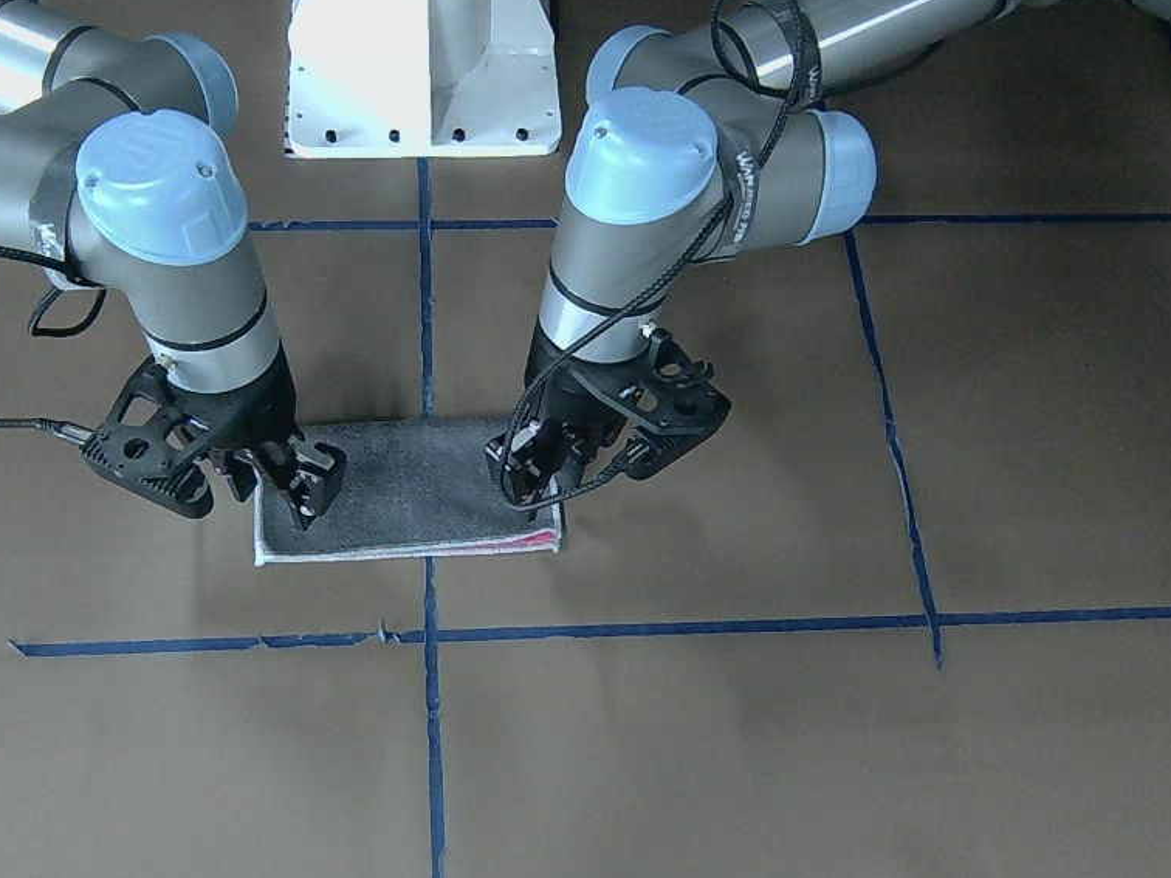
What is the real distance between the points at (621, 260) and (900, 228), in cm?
53.3
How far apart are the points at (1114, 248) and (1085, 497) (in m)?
0.273
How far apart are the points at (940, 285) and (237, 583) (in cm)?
69.1
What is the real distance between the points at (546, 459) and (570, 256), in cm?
18.5
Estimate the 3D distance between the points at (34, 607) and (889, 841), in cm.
67.1
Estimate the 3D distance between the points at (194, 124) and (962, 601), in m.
0.676
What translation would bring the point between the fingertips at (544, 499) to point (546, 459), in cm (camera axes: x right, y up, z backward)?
-0.1, 2.9, 6.4
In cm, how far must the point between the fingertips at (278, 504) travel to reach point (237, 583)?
8.0
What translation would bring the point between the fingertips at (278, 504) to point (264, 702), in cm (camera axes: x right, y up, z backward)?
-1.0, -15.0, 0.4
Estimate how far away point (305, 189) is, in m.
1.009
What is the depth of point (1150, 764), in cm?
81.6
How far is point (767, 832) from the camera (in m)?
0.786
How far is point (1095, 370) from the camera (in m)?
0.963
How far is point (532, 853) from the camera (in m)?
0.771
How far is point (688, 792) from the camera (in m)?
0.792
